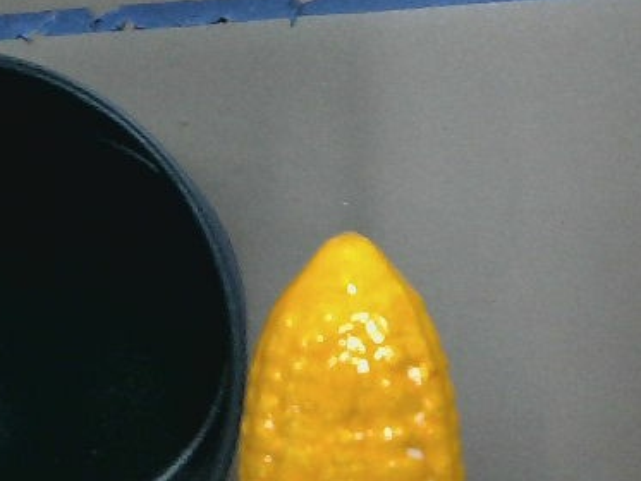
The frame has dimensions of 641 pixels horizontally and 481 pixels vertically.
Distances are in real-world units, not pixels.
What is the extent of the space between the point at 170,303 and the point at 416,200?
0.102 metres

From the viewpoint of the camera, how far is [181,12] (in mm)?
303

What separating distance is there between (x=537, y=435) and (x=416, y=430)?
0.190 m

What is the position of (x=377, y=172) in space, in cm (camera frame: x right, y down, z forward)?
(2.2, -2.6, 30.6)

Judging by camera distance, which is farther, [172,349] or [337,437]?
[172,349]

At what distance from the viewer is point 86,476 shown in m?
0.304

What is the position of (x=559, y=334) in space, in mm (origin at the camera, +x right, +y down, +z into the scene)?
(90, 35, 307)

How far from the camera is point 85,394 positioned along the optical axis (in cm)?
30.5

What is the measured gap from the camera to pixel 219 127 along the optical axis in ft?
1.001

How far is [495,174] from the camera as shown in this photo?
30.6cm

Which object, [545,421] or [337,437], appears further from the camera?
[545,421]

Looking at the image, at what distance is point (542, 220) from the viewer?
306 millimetres

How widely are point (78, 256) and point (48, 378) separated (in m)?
0.049

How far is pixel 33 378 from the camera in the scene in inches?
12.01

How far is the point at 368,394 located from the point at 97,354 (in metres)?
0.197

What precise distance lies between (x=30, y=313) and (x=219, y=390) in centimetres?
7.9

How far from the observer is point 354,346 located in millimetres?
135

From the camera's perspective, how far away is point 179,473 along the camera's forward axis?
0.994ft

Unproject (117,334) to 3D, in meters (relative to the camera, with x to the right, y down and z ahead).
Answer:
(-0.078, 0.036, 0.305)

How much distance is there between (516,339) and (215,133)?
0.139m

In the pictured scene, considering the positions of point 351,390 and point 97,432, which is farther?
point 97,432
